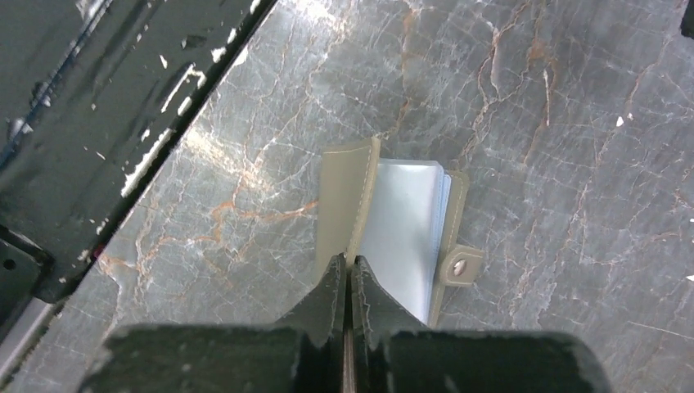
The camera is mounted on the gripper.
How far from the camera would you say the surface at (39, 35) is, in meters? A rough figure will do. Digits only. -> 0.18
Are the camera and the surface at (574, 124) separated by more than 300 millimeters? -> Nope
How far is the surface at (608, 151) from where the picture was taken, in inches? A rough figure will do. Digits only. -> 9
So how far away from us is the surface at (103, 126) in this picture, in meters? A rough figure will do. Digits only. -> 0.19
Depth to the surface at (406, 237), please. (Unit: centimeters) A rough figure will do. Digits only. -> 20
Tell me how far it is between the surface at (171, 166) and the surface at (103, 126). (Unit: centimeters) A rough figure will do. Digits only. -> 4
